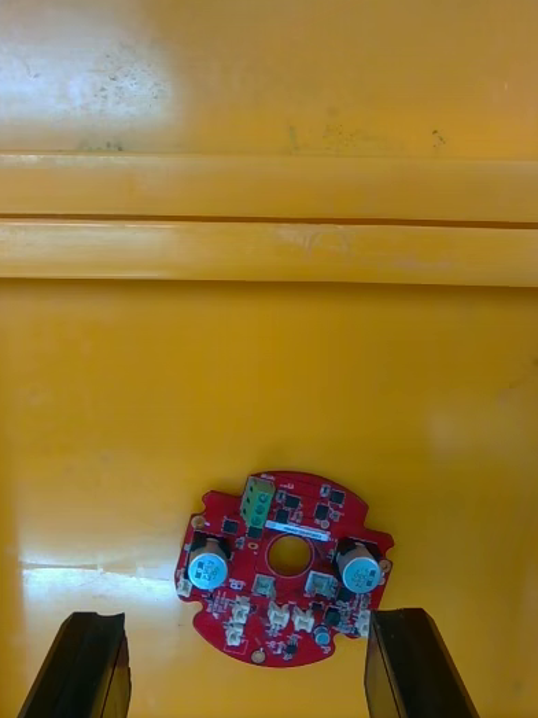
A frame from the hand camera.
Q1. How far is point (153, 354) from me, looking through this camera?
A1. 21.3 centimetres.

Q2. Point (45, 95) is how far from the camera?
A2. 18.7 centimetres.

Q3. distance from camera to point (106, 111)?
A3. 18.9 centimetres.

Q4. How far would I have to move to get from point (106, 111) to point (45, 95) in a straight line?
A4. 2.1 centimetres.

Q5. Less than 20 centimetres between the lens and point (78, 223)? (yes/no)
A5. Yes.

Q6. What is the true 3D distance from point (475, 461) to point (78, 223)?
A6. 18.4 centimetres.

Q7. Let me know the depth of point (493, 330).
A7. 21.6 centimetres.

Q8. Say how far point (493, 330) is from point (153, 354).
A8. 13.5 centimetres.

